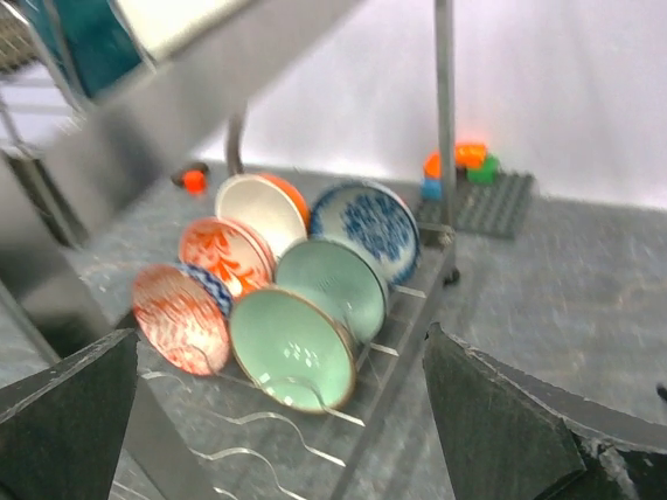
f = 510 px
<question>If the robot picked up the pale green bowl seen at (292, 345), which horizontal direction would it need to carry it to reach the red-patterned bowl seen at (175, 308)?</question>
<answer>Left.</answer>
<question>Keeping the blue-patterned bowl seen at (361, 215) where it is, which way must the red-patterned bowl seen at (175, 308) be moved to reach it, right or left?</question>
<answer>Right.</answer>
<question>The direction from the blue-patterned bowl seen at (361, 215) to the pale green bowl seen at (292, 345) in the image: down or up?</question>
<answer>Down.</answer>
<question>To bring the blue-patterned bowl seen at (361, 215) over to the red-patterned bowl seen at (175, 308), does the robot need to move it down or up in the image?</question>
<answer>Down.</answer>
